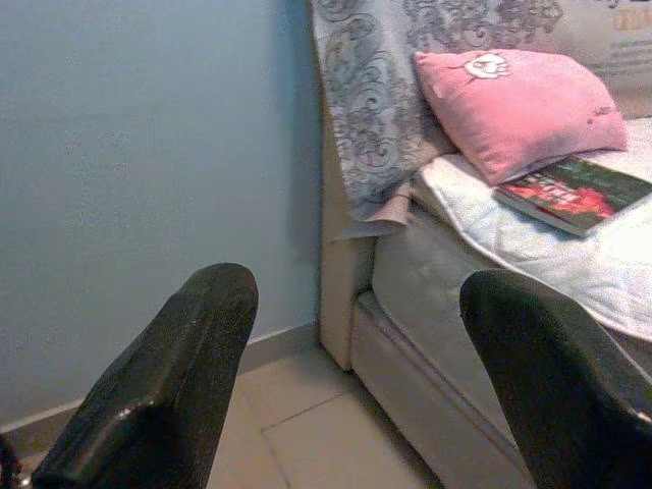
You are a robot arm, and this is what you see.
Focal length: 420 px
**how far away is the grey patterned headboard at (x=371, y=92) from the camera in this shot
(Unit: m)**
Around 0.650 metres.

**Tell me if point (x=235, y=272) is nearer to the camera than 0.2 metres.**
Yep.

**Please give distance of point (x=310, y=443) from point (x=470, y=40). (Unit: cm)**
Around 86.9 centimetres.

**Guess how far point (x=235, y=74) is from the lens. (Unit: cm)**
Around 71.7 centimetres.

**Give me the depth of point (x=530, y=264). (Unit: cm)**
Around 54.2 centimetres.

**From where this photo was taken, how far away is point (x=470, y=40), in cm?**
Around 75.3 centimetres.

